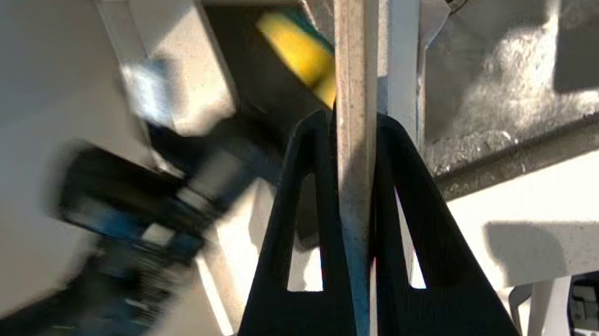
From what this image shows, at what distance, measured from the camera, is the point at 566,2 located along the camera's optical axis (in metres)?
0.623

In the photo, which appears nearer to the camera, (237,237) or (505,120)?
(505,120)

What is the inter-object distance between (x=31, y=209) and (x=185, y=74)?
0.308 metres

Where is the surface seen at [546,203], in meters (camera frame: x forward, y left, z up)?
(0.477, -0.222, -0.032)

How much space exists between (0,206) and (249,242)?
0.355 meters

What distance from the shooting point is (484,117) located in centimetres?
73.1

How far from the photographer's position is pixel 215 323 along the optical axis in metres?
0.874

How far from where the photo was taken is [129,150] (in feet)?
2.957

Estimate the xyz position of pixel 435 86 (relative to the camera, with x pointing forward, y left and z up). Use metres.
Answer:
(0.773, -0.199, 0.120)

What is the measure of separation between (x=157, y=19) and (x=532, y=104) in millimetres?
611

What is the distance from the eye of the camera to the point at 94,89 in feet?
2.930

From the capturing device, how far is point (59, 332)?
38.7 cm

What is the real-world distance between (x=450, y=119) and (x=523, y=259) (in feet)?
1.000

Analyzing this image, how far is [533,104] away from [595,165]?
0.256 meters

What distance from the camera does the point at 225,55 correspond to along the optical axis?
805 millimetres

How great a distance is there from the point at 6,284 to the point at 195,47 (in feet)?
1.423

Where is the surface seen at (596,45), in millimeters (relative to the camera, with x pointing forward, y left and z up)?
(610, -347, 143)

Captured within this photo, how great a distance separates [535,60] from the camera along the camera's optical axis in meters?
0.666

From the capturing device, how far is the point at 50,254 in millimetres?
749
